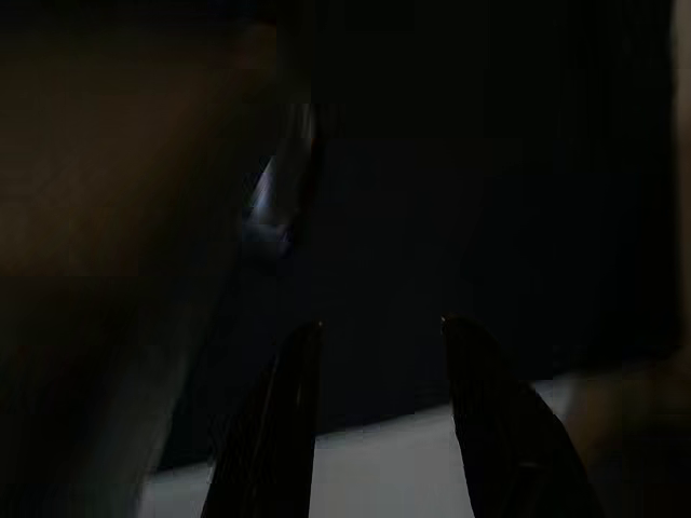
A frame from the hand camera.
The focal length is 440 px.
please estimate depth for the spot at (640, 391) 868 mm
What's the z-distance of the spot at (577, 465) from the camera? 68 mm
is the spot at (676, 370) behind the spot at (688, 219) depth-wise
Yes or no? yes
Of the spot at (592, 494) and the spot at (354, 432), which sits deeper in the scene? the spot at (354, 432)
camera to the spot at (610, 376) distance pls 855 mm
The spot at (640, 391) to the spot at (688, 219), how far? 362 mm
